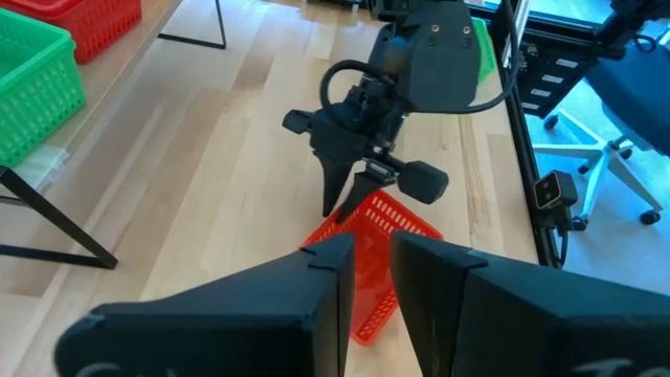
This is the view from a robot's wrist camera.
<question>If the camera pans steadily, which direction, right or left, makes the green basket at pixel (43,97) drop out of view soonest?</question>
<answer>right</answer>
<question>Would nudging the camera leftward bring the green basket at pixel (43,97) closer to the middle of the view?</question>
<answer>yes</answer>
